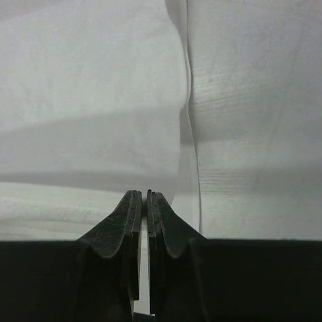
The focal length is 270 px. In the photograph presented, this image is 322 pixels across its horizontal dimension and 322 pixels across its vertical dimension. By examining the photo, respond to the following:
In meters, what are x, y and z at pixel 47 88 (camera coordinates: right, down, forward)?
(-0.155, -0.100, 0.351)

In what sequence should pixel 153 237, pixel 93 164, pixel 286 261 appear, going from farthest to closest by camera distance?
pixel 93 164, pixel 153 237, pixel 286 261

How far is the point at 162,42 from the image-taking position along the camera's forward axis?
29.3cm

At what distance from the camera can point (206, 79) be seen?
0.29m

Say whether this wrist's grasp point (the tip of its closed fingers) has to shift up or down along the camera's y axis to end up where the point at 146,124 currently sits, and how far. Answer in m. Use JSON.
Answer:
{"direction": "up", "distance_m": 0.061}

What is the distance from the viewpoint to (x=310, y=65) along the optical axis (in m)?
0.25

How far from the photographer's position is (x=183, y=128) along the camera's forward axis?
0.990 ft

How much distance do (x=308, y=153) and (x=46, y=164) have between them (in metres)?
0.33

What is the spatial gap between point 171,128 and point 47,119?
7.07 inches

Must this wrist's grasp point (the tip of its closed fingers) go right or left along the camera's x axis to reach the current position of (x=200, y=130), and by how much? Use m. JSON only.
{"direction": "right", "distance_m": 0.055}

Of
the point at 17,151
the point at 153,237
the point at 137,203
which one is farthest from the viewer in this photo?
the point at 17,151

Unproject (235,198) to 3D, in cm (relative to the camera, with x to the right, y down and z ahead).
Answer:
(8.2, 4.1, 29.7)

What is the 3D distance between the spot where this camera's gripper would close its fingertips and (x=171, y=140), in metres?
0.17

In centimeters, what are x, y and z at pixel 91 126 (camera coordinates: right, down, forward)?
(-9.0, -4.5, 33.8)

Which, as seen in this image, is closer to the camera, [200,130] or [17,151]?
[200,130]

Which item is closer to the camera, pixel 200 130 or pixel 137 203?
pixel 137 203

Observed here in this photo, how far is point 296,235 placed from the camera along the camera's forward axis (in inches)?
11.17

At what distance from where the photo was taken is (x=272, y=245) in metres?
0.03

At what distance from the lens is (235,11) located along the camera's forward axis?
26.6cm

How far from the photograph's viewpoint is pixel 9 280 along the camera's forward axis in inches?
1.11

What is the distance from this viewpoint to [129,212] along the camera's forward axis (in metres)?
0.10

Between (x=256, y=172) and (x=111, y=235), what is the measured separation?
0.24 m

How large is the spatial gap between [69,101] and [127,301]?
32.3 centimetres

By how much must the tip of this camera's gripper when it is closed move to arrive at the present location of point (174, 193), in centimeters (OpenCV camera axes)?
(2.8, 2.1, 16.9)

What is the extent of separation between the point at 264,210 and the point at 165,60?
19.6 centimetres

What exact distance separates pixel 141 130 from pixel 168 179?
6.7cm

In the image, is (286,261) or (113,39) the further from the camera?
(113,39)
